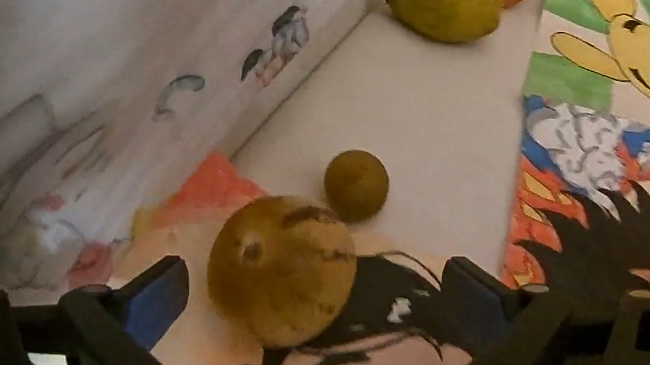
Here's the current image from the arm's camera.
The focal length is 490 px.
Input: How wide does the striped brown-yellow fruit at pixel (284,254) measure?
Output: 4.4 cm
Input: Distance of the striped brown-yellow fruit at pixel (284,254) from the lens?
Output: 13.7 cm
